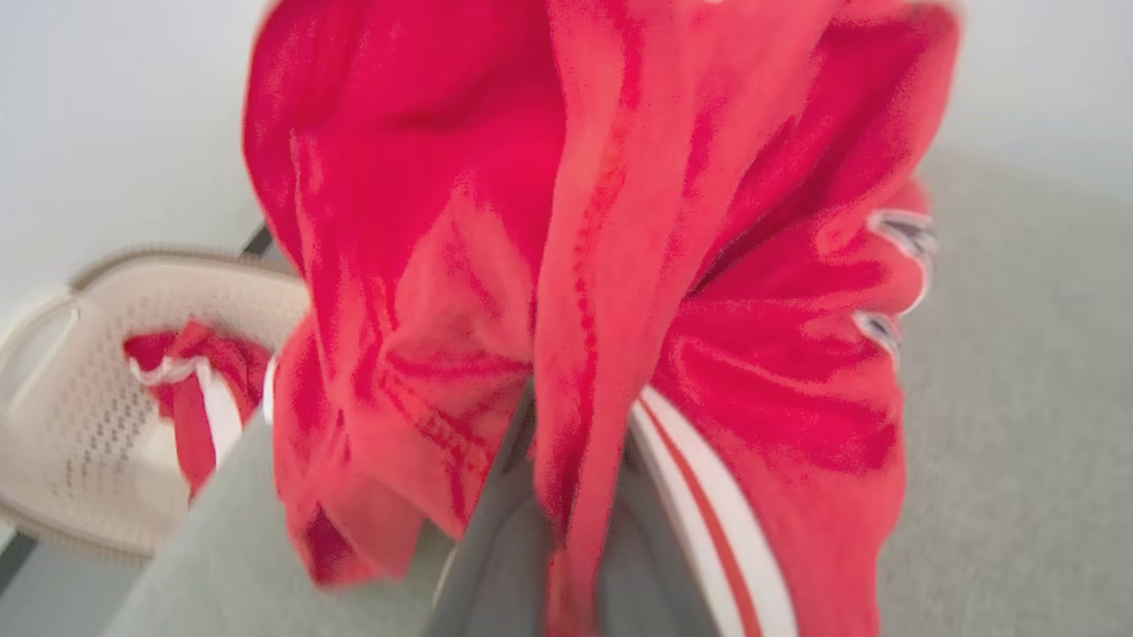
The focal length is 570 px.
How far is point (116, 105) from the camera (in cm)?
45.9
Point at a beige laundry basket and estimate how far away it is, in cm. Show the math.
Position in the image: (59, 434)
Edge pixels: (30, 534), (197, 247)
Size in pixels = sqrt((197 - 30)^2 + (534 - 247)^2) = 332 px
True size: about 24.4 cm
Depth = focal length * true size / size in pixels = 570 * 24.4 / 332 = 41.9 cm
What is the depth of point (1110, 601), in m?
0.16
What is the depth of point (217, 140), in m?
0.56
